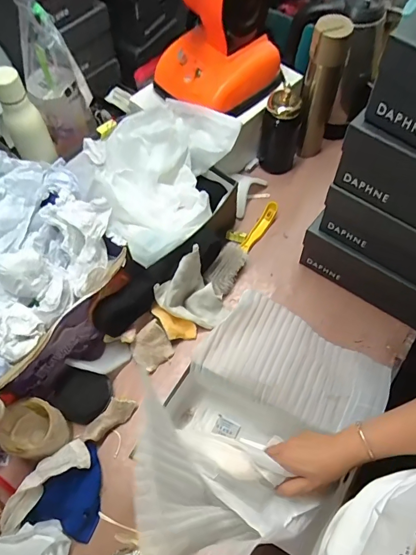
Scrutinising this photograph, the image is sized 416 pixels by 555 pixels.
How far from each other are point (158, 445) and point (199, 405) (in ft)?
0.870

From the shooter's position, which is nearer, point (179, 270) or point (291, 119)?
point (179, 270)

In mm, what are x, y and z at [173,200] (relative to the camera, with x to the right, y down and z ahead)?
(-60, -115, 746)

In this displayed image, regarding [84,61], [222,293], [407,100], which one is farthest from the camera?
[84,61]

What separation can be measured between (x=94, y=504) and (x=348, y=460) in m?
0.393

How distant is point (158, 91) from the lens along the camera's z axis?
2.861 feet

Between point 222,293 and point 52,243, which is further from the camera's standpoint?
point 222,293

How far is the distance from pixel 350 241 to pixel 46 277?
0.503 m

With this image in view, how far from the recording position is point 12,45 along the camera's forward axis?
36.22 inches

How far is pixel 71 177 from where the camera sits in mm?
702

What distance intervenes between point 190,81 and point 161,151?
0.602 feet

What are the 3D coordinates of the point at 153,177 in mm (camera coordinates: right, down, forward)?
(-94, -152, 751)

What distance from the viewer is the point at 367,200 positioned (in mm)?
621

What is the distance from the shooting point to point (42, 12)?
2.425 feet

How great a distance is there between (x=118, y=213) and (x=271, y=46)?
0.445 meters

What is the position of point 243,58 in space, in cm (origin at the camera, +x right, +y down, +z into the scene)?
(6.7, -37.0, 84.1)

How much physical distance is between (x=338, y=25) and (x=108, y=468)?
2.788 ft

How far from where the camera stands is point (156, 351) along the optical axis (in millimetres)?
678

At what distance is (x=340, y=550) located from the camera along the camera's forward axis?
0.342m

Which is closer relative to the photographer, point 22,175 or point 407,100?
point 407,100

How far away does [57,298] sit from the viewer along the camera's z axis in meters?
0.577

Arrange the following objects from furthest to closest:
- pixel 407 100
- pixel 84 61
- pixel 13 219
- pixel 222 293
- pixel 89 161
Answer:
pixel 84 61 > pixel 89 161 > pixel 222 293 > pixel 13 219 > pixel 407 100

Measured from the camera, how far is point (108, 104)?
964mm
